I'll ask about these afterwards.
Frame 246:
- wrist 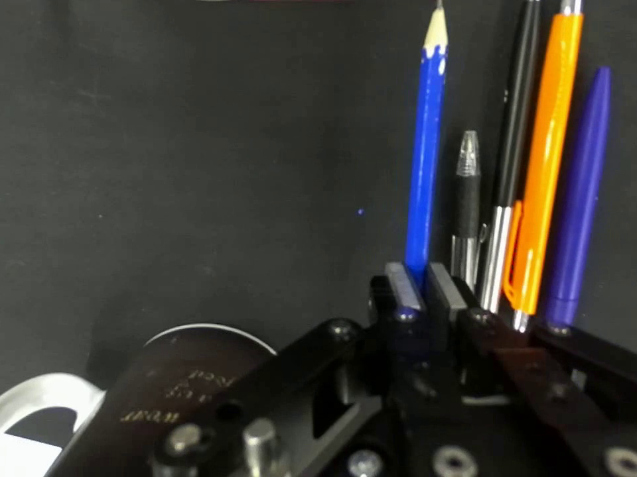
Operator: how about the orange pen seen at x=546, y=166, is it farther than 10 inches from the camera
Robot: no
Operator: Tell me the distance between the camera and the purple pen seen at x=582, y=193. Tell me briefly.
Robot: Around 6.7 inches.
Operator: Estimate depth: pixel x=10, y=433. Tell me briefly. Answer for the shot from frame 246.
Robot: 9.6 inches, roughly.
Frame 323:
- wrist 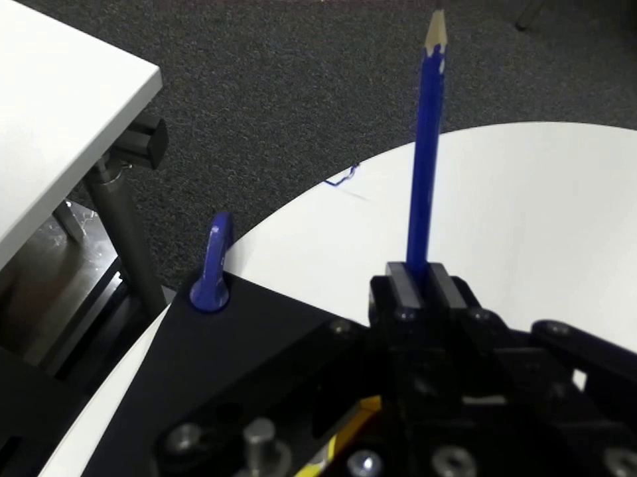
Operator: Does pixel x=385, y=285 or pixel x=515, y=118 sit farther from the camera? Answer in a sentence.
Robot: I think pixel x=515, y=118.
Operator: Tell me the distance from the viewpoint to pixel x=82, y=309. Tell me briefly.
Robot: Looks like 30.1 inches.
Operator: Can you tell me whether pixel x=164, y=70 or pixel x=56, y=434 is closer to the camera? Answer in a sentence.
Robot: Pixel x=56, y=434 is closer to the camera.
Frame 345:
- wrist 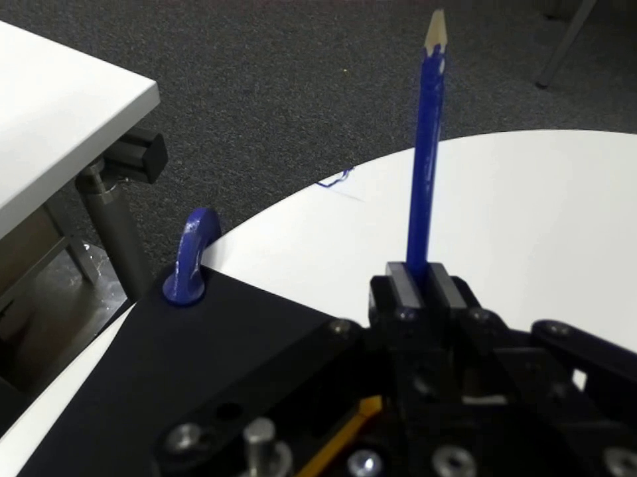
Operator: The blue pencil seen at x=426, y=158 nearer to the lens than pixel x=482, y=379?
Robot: no
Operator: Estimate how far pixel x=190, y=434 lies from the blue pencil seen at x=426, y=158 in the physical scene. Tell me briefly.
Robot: About 4.3 inches apart.
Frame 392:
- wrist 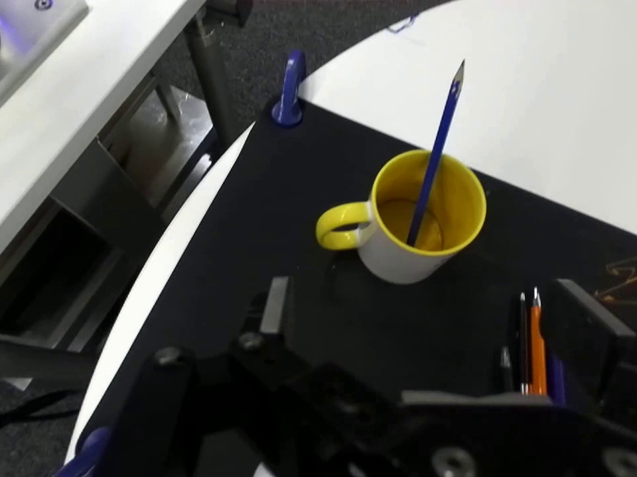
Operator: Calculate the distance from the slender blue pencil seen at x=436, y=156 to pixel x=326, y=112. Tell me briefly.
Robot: roughly 6.4 inches
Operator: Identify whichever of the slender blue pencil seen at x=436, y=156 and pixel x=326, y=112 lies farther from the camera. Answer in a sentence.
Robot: Pixel x=326, y=112 is more distant.
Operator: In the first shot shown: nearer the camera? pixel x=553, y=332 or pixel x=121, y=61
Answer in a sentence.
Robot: Pixel x=553, y=332 is nearer.
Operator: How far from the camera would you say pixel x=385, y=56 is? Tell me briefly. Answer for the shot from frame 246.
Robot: Close to 6.5 inches.
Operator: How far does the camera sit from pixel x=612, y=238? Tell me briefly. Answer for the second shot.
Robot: Estimated at 18.4 inches.
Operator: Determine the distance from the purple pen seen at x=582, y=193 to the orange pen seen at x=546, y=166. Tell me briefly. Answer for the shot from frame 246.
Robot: Straight line: 0.7 inches.
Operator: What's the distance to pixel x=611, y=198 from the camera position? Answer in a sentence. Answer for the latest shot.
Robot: It's about 17.3 inches away.
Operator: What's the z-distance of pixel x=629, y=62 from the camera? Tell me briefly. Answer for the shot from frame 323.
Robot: Roughly 73.0 inches from the viewpoint.
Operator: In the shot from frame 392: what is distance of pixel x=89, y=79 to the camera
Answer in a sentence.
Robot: Pixel x=89, y=79 sits about 16.8 inches away.
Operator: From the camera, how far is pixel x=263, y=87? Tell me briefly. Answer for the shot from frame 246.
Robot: Looks like 6.8 inches.
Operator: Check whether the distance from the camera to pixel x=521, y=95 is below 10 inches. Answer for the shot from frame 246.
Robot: yes
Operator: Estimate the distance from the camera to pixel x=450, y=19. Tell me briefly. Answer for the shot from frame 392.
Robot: Roughly 19.6 inches from the viewpoint.
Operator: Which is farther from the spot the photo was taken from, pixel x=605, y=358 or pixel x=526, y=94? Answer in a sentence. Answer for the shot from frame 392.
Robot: The more distant is pixel x=526, y=94.
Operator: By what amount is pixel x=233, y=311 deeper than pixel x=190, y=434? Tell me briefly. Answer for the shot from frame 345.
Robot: Close to 9.8 inches.
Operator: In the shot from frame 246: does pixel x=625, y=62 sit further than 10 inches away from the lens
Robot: no
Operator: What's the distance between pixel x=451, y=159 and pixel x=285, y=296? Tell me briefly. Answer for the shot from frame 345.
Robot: Around 9.1 inches, point to point.
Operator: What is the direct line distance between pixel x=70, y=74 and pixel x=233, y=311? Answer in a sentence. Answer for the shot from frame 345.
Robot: It's about 11.6 inches.
